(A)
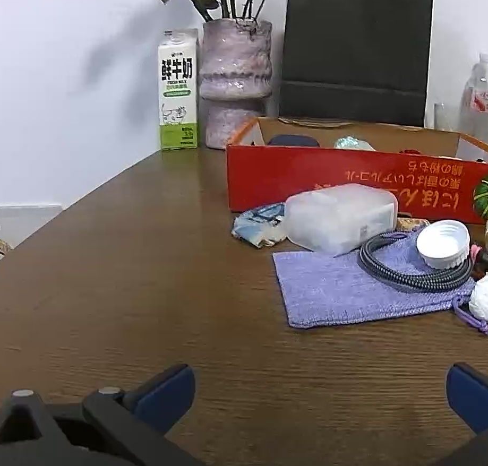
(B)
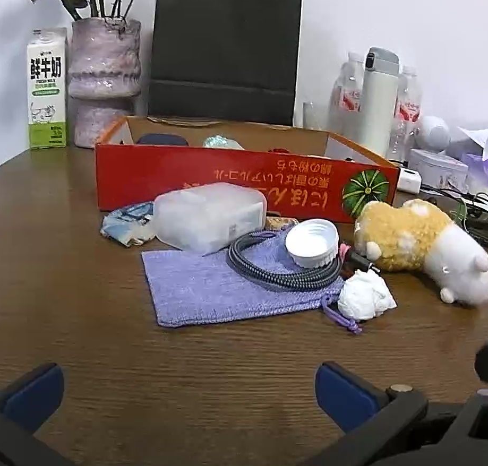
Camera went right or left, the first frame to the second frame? Right.
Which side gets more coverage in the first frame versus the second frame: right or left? Left.
